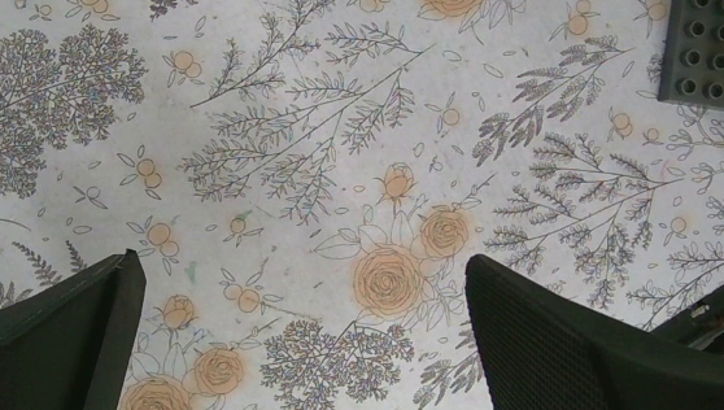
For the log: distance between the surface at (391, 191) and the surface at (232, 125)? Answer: Roughly 94 millimetres in a straight line.
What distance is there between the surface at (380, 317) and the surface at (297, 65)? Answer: ~147 millimetres
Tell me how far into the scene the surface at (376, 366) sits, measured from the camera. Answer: Roughly 318 millimetres from the viewpoint.
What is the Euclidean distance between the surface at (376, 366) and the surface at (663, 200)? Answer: Estimated: 191 millimetres.
